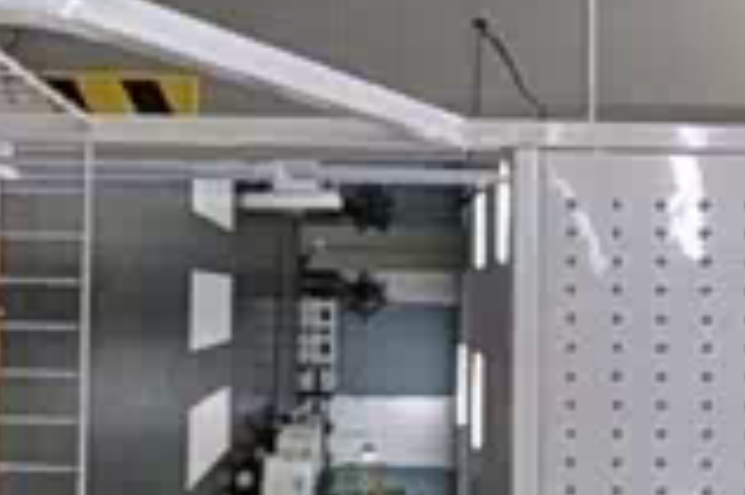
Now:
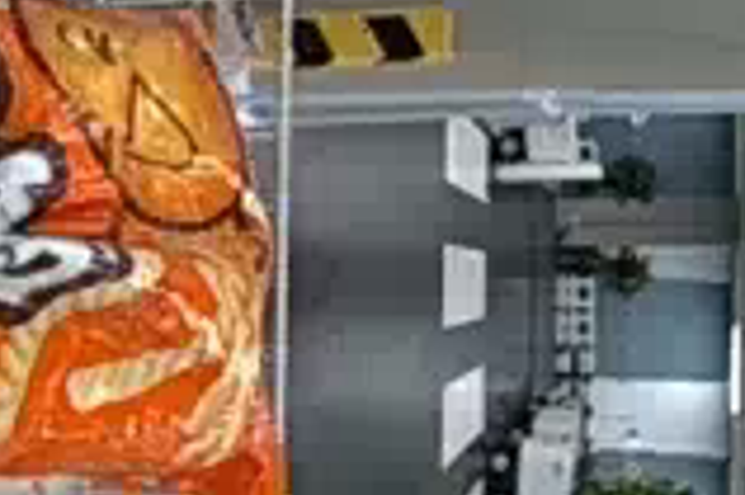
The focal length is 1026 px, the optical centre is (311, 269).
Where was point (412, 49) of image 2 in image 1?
[161, 107]
